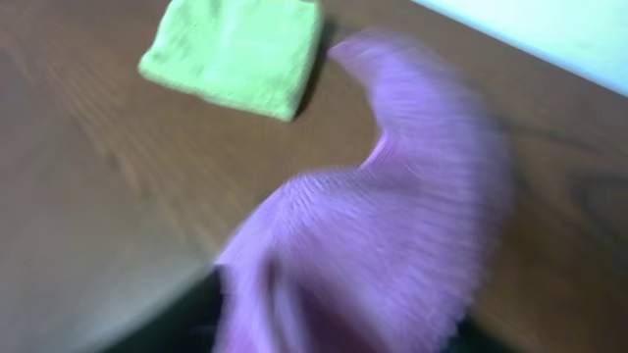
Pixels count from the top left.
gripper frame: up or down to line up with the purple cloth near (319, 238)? You'd move down.
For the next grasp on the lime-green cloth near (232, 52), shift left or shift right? Easy: left.
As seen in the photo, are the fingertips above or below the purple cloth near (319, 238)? The fingertips appear below the purple cloth near (319, 238) in the photo.
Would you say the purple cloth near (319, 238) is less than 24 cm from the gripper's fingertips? Yes
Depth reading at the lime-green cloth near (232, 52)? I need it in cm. Estimated at 30.8 cm.
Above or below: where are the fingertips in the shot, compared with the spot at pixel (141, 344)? The fingertips appear above the spot at pixel (141, 344) in the shot.
